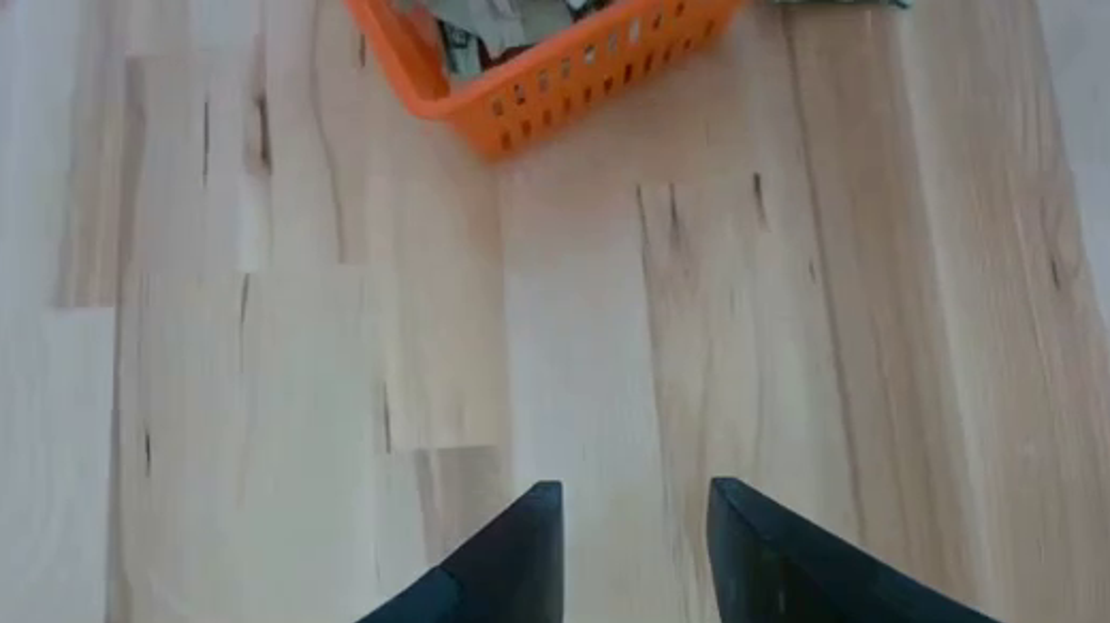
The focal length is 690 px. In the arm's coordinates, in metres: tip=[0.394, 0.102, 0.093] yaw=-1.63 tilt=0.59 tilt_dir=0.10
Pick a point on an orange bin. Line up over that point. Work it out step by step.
Orange bin: at (528, 97)
Where the gripper would land: (651, 532)
Gap right in the picture ≈ -0.030 m
Gap up in the picture ≈ 0.114 m
Picture right, in the arm's axes = (cos(yaw), sin(yaw)) = (cos(-1.63), sin(-1.63)) = (-0.059, -0.998)
Picture up, in the arm's axes = (-sin(yaw), cos(yaw)) = (0.998, -0.059)
Move = gap right × picture right + gap up × picture up = -0.030 × (-0.059, -0.998) + 0.114 × (0.998, -0.059) = (0.116, 0.023) m
Target = tip + move = (0.394, 0.102) + (0.116, 0.023) = (0.510, 0.125) m
Distance to move = √(0.116² + 0.023²) = 0.118 m
Already lined up (within 0.02 m)? 0.118 ≥ 0.02, so no
